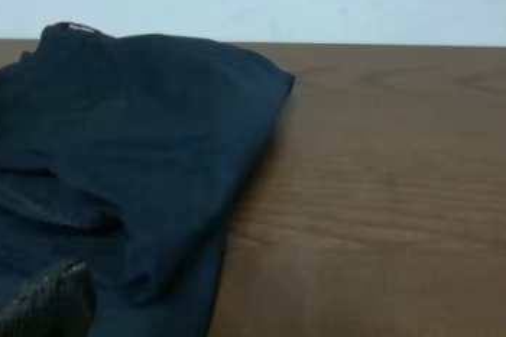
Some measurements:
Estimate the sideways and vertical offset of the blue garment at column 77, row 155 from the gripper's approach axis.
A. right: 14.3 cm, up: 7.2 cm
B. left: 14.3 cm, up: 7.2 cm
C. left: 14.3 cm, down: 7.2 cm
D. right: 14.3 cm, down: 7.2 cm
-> C
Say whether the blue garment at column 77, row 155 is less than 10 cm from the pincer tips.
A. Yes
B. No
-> B
